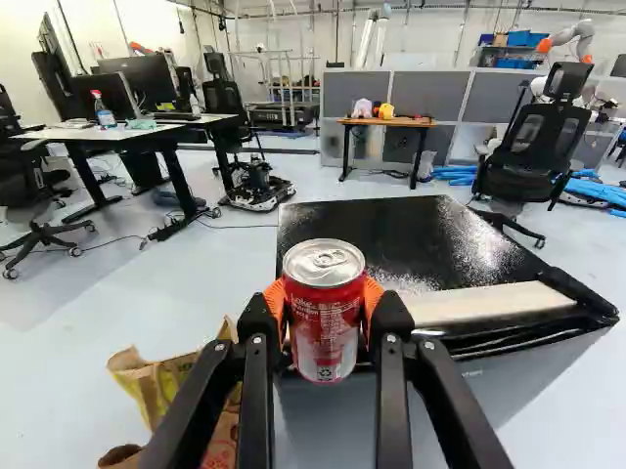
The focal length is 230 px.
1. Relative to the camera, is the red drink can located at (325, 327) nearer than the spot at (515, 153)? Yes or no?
yes
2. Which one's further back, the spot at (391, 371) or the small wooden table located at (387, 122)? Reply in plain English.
Comparing the small wooden table located at (387, 122) and the spot at (391, 371), the more distant object is the small wooden table located at (387, 122).
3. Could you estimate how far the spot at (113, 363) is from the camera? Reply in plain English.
The spot at (113, 363) has a depth from the camera of 0.756 meters.
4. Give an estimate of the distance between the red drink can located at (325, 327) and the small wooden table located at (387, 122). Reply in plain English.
The Euclidean distance from the red drink can located at (325, 327) to the small wooden table located at (387, 122) measures 2.714 meters.
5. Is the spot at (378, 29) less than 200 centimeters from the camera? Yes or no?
no
